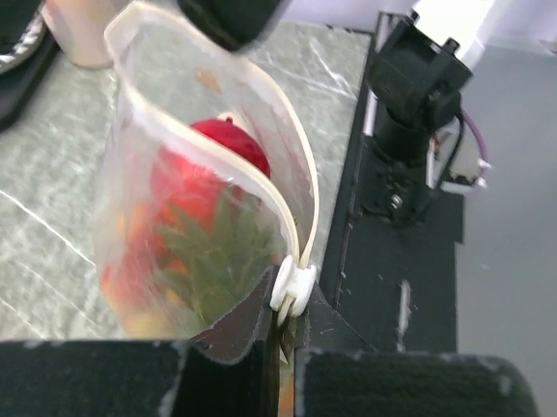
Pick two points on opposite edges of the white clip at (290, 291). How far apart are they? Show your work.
True size ≈ 1.1 cm
Edges: (274, 286), (308, 298)
Size in pixels = √((308 - 274)² + (298 - 286)²) = 36 px
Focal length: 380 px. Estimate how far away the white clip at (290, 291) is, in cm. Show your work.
Distance from the camera = focal length · true size / size in pixels = 380 · 1.1 / 36 = 11.6 cm
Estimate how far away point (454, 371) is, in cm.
3.2
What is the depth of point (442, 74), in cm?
32.5
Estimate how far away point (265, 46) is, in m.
0.556
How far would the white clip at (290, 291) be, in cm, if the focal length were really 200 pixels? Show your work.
Distance from the camera = focal length · true size / size in pixels = 200 · 1.1 / 36 = 6.1 cm
